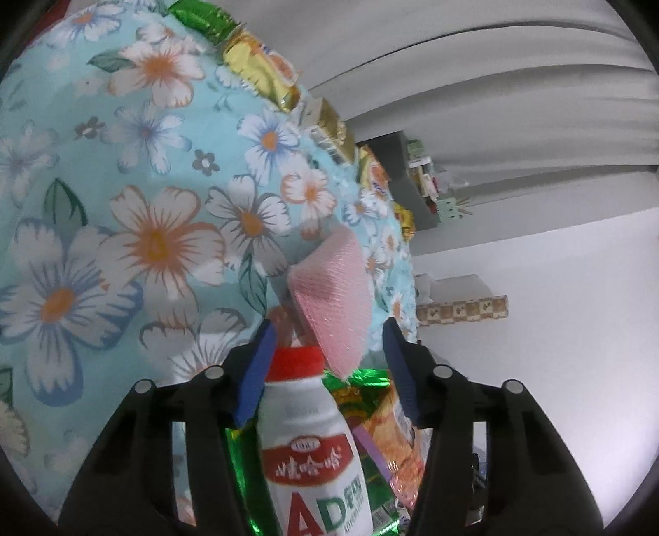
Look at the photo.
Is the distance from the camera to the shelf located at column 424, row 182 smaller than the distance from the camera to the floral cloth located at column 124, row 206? No.
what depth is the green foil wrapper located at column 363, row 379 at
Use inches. 8.0 inches from the camera.
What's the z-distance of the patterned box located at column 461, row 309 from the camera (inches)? That's 63.6 inches.
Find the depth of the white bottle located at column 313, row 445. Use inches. The camera is 4.1 inches from the white bottle located at column 313, row 445.
